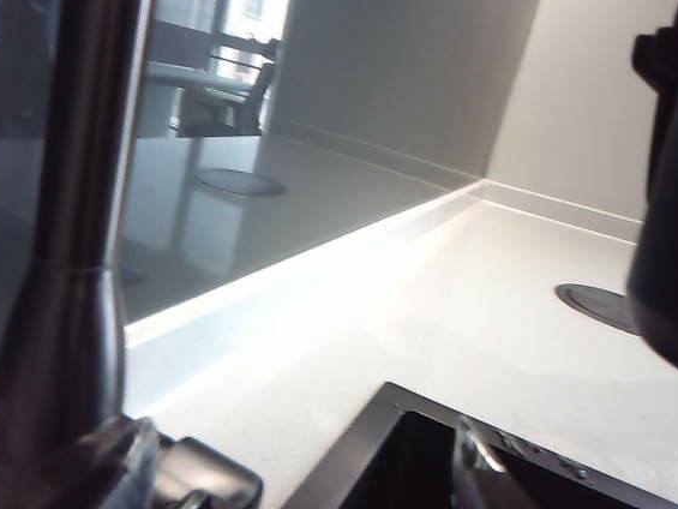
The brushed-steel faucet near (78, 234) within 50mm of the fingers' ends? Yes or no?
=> No
